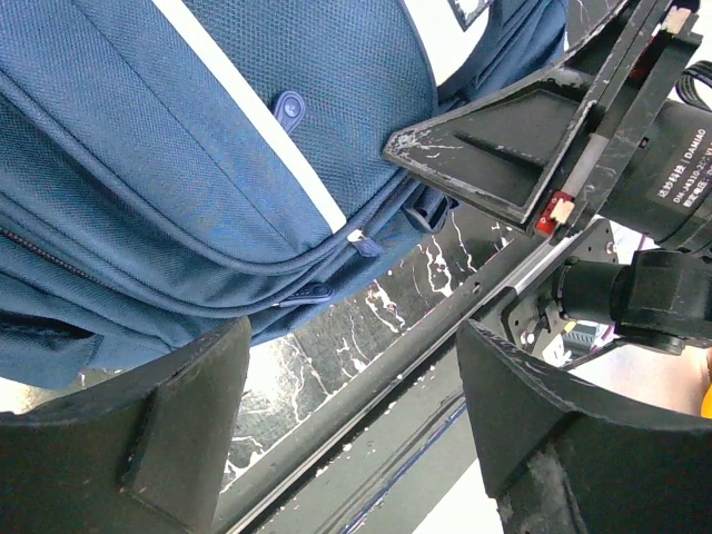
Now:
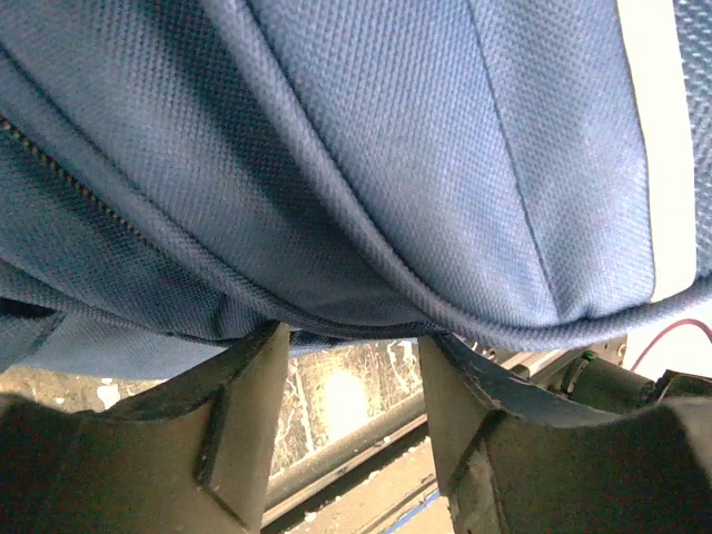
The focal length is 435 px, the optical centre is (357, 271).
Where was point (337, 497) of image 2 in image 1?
[365, 429]
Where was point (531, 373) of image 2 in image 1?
[517, 291]
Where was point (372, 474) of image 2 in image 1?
[390, 405]
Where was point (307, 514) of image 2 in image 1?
[344, 446]
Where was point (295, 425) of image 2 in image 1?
[308, 377]
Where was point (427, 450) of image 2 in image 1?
[436, 376]
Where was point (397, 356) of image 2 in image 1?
[377, 305]
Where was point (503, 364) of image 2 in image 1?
[490, 289]
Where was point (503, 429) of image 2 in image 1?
on the gripper
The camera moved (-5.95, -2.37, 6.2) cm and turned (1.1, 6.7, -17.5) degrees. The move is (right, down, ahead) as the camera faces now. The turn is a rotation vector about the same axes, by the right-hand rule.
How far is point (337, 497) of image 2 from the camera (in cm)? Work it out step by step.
In image 1: (365, 429)
Lens distortion: small
Without the rotation = (365, 429) rotated by (-1.1, -6.7, 17.5) degrees = (264, 427)
Disparity in x = 264 - 337 = -73 px
Pixels from centre = 264 - 357 = -93 px
Depth = (focal length × move right - pixels from centre × move ahead) / disparity = (435 × (-5.95) - (-93) × 6.2) / (-73) = (-2588.25 - (-576.6)) / (-73) = -2011.65 / (-73) = 27.6 cm
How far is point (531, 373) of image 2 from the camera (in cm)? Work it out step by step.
In image 1: (517, 291)
Lens distortion: small
Without the rotation = (517, 291) rotated by (-1.1, -6.7, 17.5) degrees = (448, 337)
Disparity in x = 448 - 531 = -83 px
Pixels from centre = 448 - 357 = 91 px
Depth = (focal length × move right - pixels from centre × move ahead) / disparity = (435 × (-5.95) - 91 × 6.2) / (-83) = (-2588.25 - 564.2) / (-83) = -3152.45 / (-83) = 38.0 cm
